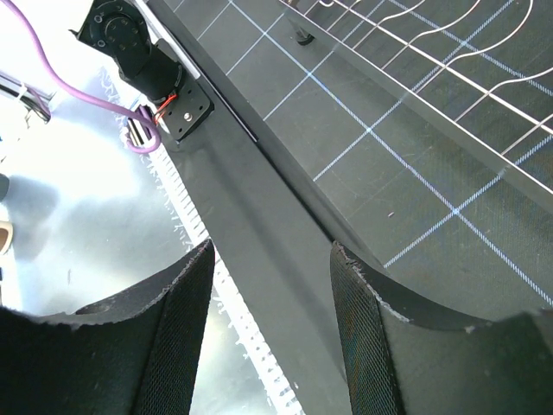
[request] Can you tell me which is farther away, point (259, 203) or point (527, 137)?
[reply] point (259, 203)
[request] Can you tell me which is farther away, point (160, 358) or point (254, 139)?
[reply] point (254, 139)
[request] Can you tell me which is farther away, point (123, 182) or point (266, 70)?
[reply] point (123, 182)
[request] Quick one: depth of point (359, 19) in cm? No need to be exact. Spell it out.
[reply] thirty-six centimetres
